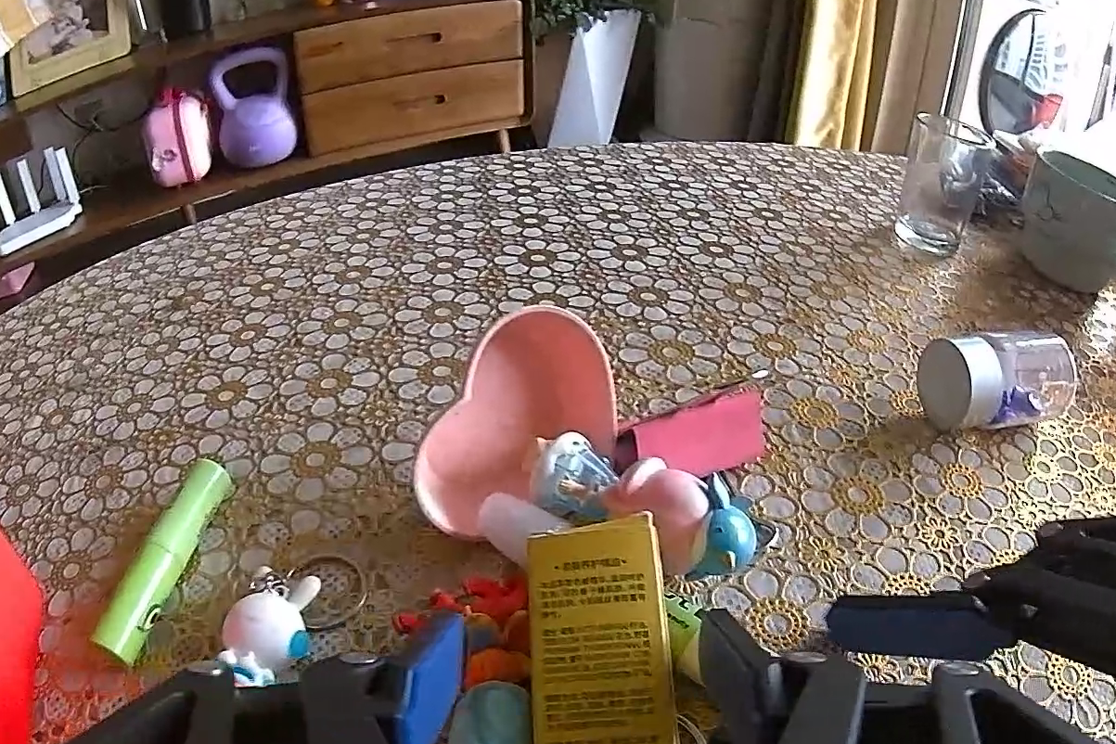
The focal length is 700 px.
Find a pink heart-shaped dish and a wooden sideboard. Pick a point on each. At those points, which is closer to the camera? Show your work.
Pink heart-shaped dish: pixel (541, 378), depth ≈ 21.7 cm
Wooden sideboard: pixel (432, 63), depth ≈ 130.6 cm
Compare the depths: 21.7 < 130.6
Closer: pink heart-shaped dish
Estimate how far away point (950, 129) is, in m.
0.35
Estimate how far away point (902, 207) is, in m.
0.39
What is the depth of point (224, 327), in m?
0.31
